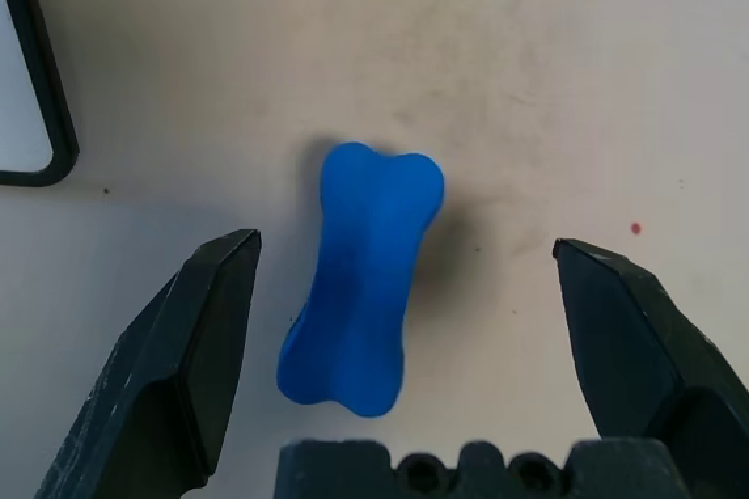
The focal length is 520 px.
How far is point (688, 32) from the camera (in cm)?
14.6
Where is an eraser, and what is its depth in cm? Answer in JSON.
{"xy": [359, 294], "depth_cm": 12.5}
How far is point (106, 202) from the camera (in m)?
0.144
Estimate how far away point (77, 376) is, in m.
0.140
